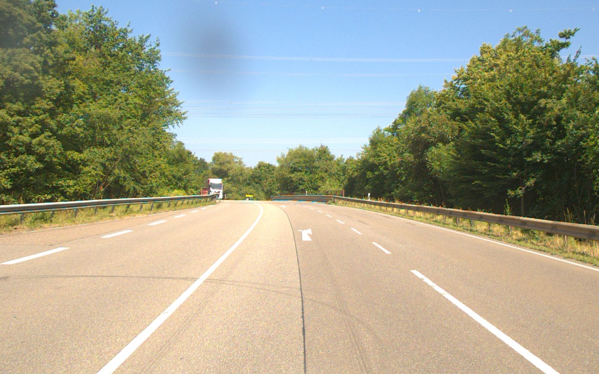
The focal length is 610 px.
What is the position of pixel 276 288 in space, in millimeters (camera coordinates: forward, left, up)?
(9141, 337, -1433)

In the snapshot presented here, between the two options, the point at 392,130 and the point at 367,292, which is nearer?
the point at 367,292

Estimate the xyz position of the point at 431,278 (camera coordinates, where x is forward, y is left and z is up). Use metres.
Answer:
(10.22, -2.20, -1.46)

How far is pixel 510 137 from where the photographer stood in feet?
97.6

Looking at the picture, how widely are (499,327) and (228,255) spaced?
767cm

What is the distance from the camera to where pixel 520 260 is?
1289 cm

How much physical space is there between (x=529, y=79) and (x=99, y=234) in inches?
880

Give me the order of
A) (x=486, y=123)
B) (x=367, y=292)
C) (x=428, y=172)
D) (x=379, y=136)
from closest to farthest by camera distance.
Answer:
(x=367, y=292) → (x=486, y=123) → (x=428, y=172) → (x=379, y=136)

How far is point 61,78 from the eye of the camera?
3900 centimetres

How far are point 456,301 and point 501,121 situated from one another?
24601 mm

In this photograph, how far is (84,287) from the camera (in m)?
9.16

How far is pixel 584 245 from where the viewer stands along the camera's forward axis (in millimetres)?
15531

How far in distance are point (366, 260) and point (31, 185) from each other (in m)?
35.2

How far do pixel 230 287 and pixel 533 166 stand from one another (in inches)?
910

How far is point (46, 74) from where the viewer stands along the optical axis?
38464 mm

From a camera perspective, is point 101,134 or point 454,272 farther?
point 101,134

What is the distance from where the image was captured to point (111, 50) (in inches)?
1923

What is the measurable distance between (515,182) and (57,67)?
2953 cm

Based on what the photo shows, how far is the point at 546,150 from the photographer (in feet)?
91.5

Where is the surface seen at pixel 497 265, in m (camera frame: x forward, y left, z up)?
(12.00, -3.92, -1.48)

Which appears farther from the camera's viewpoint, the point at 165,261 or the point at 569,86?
the point at 569,86

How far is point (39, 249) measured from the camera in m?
14.4

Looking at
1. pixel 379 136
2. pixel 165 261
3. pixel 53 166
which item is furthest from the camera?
pixel 379 136
